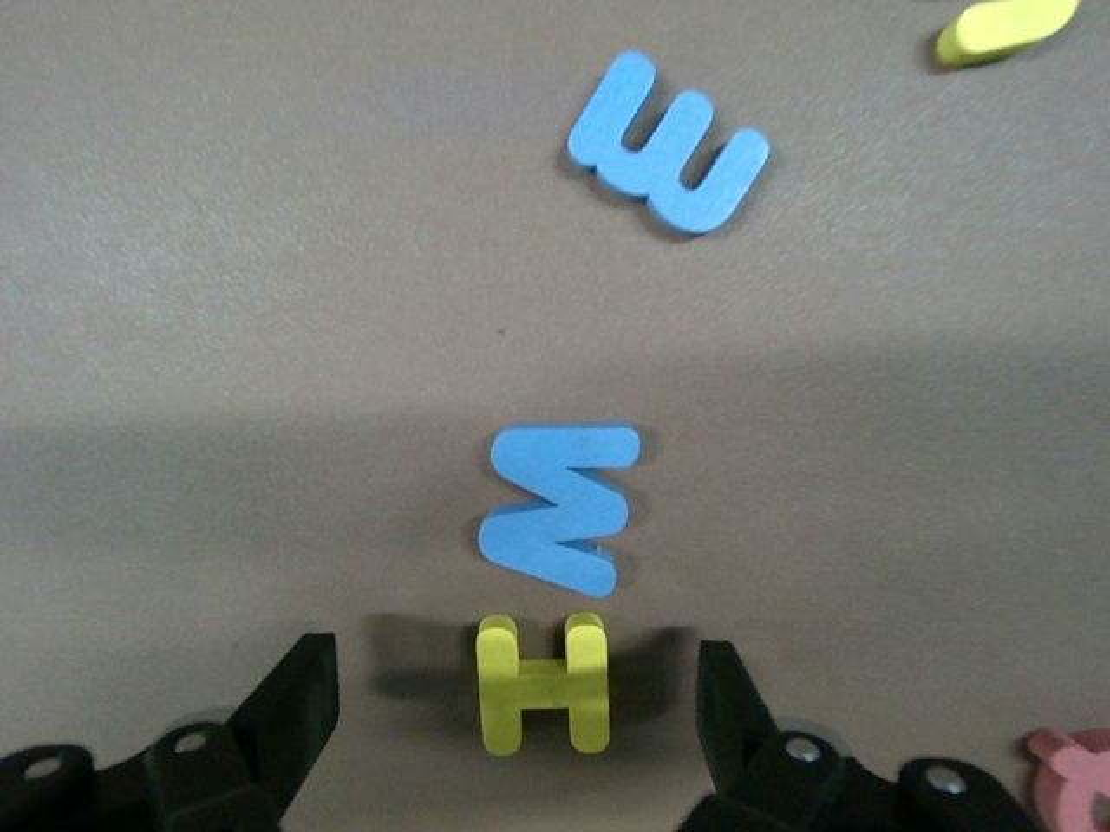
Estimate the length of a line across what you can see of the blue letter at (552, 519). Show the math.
Physical size ≈ 3.5 cm
Endpoints: (542, 580), (569, 426)
Size in pixels = √((569 - 542)² + (580 - 426)²) = 156 px
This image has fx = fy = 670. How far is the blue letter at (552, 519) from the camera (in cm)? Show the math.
Depth = focal length · physical size / size in pixels = 670 · 3.5 / 156 = 15.0 cm
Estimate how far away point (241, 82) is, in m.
0.14
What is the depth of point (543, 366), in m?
0.15
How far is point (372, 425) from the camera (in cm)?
15.1
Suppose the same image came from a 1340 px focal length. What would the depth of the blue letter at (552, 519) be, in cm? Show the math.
Depth = focal length · physical size / size in pixels = 1340 · 3.5 / 156 = 30.1 cm
